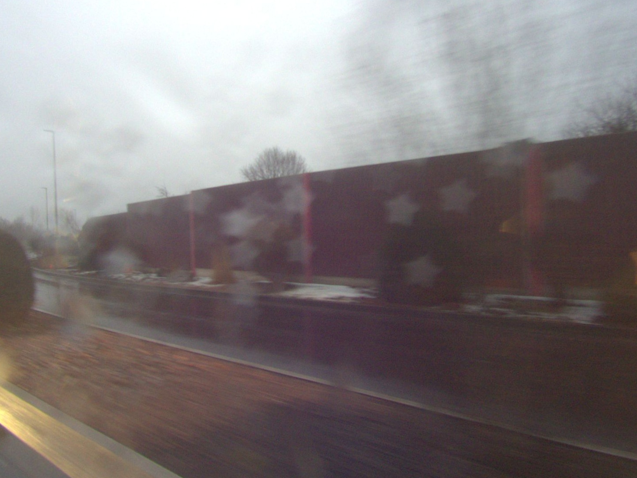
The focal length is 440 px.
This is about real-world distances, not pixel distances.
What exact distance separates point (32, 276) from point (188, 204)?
10106 mm

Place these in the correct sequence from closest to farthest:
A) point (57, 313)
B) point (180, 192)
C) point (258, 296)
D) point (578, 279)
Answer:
point (578, 279)
point (57, 313)
point (258, 296)
point (180, 192)

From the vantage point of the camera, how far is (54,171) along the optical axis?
79.9ft

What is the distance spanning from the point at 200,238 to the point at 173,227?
2.00 m

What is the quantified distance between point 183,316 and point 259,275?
6610mm

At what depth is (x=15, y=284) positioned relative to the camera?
6891 millimetres

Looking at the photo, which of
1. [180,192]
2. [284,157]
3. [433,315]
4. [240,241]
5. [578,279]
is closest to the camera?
[578,279]

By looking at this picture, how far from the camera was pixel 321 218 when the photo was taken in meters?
13.0

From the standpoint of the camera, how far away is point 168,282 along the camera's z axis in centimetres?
1476

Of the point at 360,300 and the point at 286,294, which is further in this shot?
the point at 286,294

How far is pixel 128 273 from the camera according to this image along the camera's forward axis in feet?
64.7

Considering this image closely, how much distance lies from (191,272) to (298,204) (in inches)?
249

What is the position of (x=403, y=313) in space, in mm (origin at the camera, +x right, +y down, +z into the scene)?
(1630, 1414, 8889)

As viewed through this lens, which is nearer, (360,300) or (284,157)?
(360,300)

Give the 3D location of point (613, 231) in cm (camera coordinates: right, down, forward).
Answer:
(132, -3, 216)

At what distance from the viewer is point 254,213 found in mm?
14688

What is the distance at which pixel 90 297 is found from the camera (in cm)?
2104

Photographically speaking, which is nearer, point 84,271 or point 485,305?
point 485,305

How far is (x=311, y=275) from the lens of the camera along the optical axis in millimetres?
13333

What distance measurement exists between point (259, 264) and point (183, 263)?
633 cm

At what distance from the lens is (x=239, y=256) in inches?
492

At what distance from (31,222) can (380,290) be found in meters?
51.8

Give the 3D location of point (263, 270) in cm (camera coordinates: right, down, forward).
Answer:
(-154, 85, 1227)
